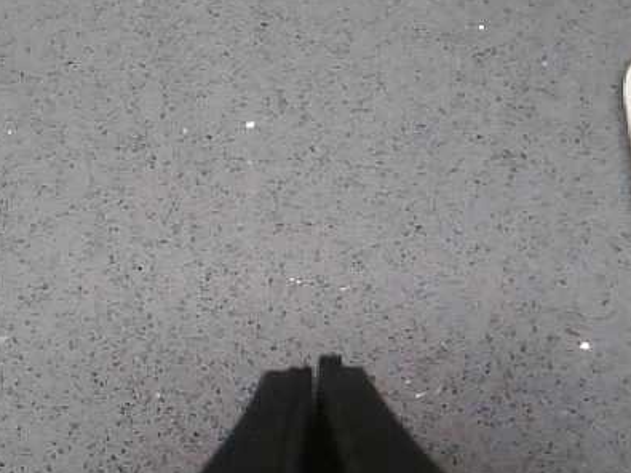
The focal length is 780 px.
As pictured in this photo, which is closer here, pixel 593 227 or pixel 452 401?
pixel 452 401

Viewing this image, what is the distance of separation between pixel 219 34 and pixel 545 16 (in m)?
0.185

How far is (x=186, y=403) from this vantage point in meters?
0.365

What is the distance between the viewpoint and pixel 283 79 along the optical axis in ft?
1.436

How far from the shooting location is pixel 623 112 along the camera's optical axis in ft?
1.357

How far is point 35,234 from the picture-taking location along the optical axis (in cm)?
40.6

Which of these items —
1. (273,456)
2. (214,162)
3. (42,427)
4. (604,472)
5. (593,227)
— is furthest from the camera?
(214,162)

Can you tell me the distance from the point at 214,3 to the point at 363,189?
15.1 centimetres

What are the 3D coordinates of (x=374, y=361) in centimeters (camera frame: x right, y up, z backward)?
(2.8, -5.9, -36.7)

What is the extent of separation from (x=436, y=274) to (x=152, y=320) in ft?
0.463

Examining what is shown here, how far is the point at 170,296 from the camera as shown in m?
0.387

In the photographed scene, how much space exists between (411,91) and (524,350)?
153 millimetres

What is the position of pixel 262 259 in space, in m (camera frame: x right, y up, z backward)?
(-0.026, -0.012, -0.393)

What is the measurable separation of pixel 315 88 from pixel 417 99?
0.057m

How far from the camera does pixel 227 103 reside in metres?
0.433

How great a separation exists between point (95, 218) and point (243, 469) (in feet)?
1.113

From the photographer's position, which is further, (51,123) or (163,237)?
(51,123)

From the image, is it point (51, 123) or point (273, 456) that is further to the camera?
point (51, 123)

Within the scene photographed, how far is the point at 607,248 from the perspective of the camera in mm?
383

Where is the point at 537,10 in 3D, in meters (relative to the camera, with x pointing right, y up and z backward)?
(0.125, 0.127, -0.445)

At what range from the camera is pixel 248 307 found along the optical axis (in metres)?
0.383

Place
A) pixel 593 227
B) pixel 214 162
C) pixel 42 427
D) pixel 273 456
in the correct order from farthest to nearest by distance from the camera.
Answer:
1. pixel 214 162
2. pixel 593 227
3. pixel 42 427
4. pixel 273 456

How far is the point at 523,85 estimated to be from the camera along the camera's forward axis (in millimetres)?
425
